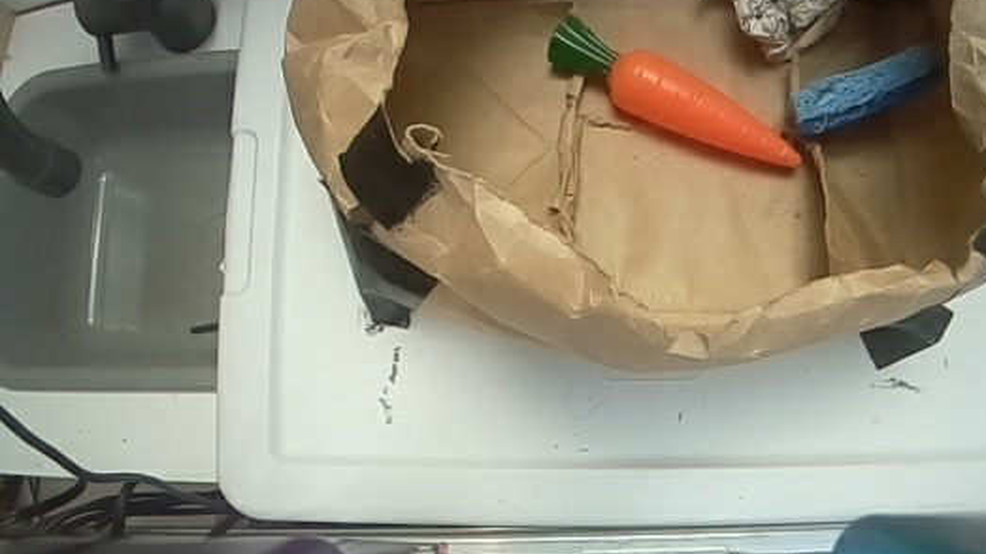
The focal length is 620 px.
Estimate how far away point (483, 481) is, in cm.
28.8
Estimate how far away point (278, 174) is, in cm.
30.4
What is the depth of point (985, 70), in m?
0.19
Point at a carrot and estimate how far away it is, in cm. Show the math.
Pixel: (651, 89)
Endpoints: (553, 38), (799, 161)
Apparent size = sqrt((799 - 553)**2 + (161 - 38)**2) = 275 px
Actual size ~ 12.8 cm
Depth = focal length * actual size / apparent size = 620 * 12.8 / 275 = 28.9 cm
